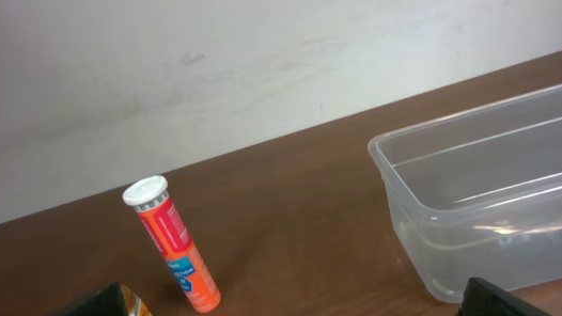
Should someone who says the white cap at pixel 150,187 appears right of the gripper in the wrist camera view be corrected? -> yes
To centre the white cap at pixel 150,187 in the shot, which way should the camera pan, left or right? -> left
